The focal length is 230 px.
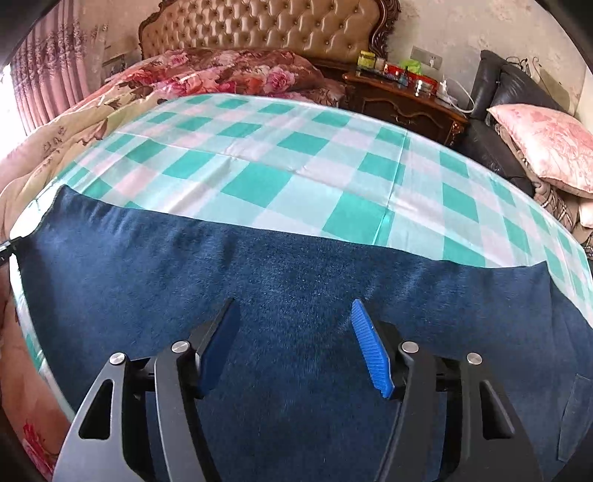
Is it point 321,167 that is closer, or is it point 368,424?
point 368,424

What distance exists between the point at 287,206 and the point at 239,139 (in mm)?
165

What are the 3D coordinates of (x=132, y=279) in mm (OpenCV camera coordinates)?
(-135, 28, 147)

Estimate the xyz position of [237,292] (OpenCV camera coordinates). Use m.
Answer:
(-0.041, 0.032, 0.147)

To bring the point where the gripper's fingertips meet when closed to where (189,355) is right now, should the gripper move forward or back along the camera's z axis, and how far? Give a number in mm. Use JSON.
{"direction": "back", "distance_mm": 63}

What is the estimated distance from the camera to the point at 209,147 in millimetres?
287

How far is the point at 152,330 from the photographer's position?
0.415 ft

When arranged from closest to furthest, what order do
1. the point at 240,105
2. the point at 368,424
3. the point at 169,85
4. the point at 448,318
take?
the point at 368,424 < the point at 448,318 < the point at 240,105 < the point at 169,85

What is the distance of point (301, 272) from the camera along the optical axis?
156 mm

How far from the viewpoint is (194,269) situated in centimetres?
15.6

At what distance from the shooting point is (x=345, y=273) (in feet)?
0.512

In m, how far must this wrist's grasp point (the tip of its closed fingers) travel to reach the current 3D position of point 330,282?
0.033

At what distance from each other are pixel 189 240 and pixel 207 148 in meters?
0.178

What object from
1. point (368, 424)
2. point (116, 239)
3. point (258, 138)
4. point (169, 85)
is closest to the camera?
point (368, 424)

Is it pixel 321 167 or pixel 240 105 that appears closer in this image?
pixel 321 167

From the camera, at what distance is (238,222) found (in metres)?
0.199

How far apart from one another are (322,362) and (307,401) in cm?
2.6

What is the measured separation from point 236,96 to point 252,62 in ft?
1.792

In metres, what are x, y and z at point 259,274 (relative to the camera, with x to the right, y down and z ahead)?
(-0.027, 0.020, 0.154)

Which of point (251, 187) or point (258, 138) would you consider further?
point (258, 138)

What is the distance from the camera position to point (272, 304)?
14.3 cm

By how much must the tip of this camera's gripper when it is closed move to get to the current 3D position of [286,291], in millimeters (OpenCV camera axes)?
(-9, -6, 19)

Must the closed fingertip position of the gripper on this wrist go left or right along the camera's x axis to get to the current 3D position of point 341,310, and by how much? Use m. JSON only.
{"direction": "right", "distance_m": 0.027}

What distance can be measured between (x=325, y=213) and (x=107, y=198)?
28.1 centimetres

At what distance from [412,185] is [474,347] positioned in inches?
7.73

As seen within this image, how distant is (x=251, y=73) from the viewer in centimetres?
65.2

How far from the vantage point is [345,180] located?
0.244 m
